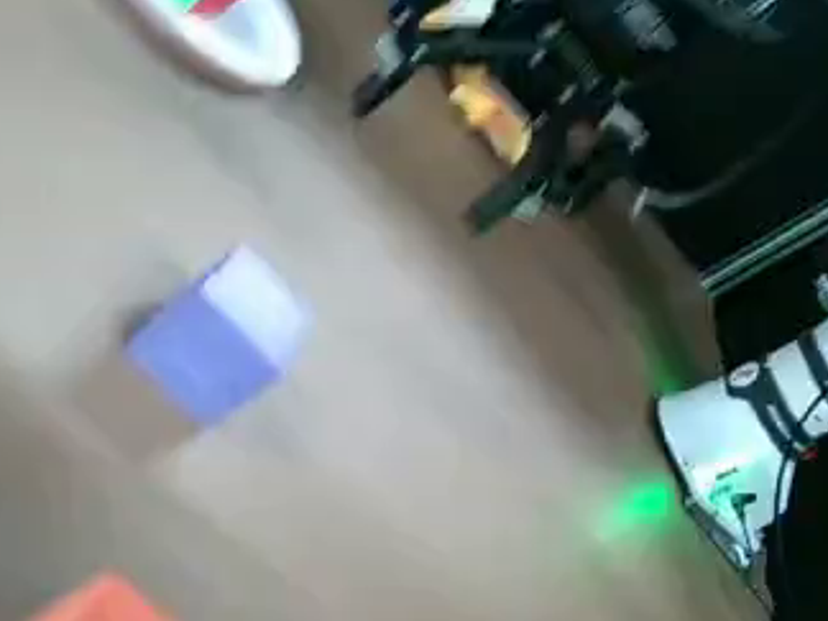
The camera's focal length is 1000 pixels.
Input: With the gripper opened to 4 cm, will the purple block at pixel (228, 336) fit between the fingers? True or false?
Output: false
Input: Give me a length estimate for the purple block at pixel (228, 336). Roughly is fine.
Output: 8 cm
